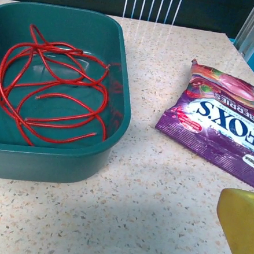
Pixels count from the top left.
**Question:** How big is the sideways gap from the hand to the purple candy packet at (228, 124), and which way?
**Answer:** 13.2 cm to the right.

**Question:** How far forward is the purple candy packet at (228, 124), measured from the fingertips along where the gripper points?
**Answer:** 14.4 cm.

